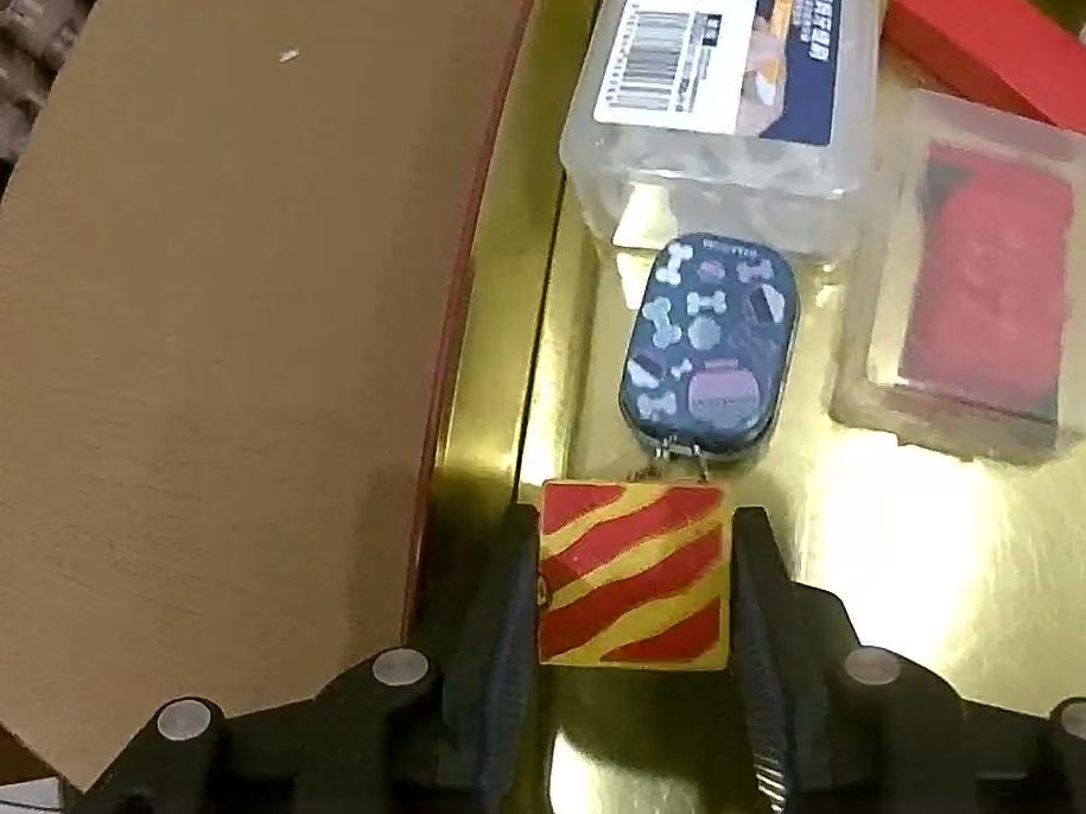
To line the red-and-yellow striped block at (637, 574) up vertically with the red block at (997, 40) in the picture, must the red-and-yellow striped block at (637, 574) slide to the right?
yes
To carry the red-and-yellow striped block at (637, 574) over to the red block at (997, 40), should the arm head toward the left side of the frame?
no
If one arm comes in from the left edge of the photo and another from the right, which arm is nearer to the blue patterned tin at (712, 343), left or right?
right
